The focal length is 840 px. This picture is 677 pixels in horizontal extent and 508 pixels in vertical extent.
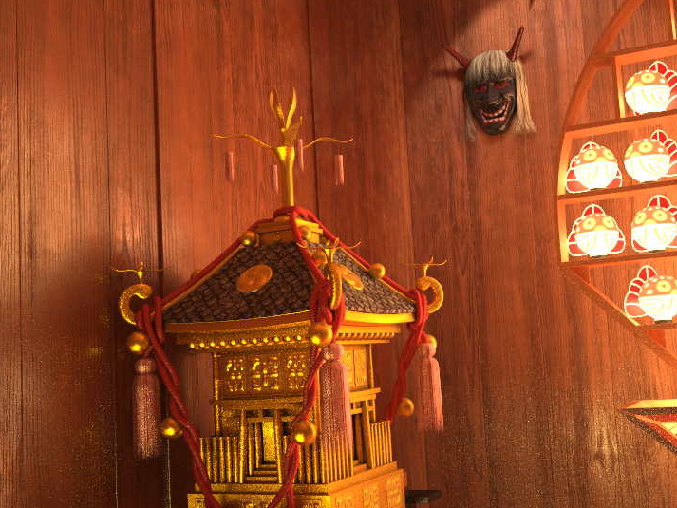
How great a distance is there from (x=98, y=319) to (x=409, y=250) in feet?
5.98

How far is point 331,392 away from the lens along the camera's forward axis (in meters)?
1.72

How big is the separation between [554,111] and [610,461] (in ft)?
4.61

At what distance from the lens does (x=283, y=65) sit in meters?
2.81

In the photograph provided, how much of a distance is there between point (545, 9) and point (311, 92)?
1.14m

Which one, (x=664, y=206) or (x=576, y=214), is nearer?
(x=664, y=206)

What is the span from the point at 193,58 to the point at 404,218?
1.41 meters

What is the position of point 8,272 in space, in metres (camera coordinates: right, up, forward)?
(-0.67, -0.04, 1.77)

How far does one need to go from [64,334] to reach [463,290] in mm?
1957

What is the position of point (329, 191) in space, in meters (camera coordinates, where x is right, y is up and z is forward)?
(-0.03, 0.22, 2.97)

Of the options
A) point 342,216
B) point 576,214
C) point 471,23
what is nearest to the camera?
point 342,216

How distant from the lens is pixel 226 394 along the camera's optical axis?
2.02m

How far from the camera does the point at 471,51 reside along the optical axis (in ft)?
11.7

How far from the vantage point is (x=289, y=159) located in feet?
7.03

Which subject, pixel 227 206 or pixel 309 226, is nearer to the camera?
pixel 309 226

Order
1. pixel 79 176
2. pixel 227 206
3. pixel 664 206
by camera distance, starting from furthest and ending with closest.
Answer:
pixel 664 206
pixel 227 206
pixel 79 176

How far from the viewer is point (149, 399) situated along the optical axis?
1963mm

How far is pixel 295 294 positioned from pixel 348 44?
167 centimetres

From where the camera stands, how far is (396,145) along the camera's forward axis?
3.56m

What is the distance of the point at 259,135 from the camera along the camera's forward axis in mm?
2638

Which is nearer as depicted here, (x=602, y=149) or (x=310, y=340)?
(x=310, y=340)

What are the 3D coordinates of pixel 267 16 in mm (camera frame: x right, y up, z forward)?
(-227, 765, 2752)

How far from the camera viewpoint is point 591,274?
3231 mm
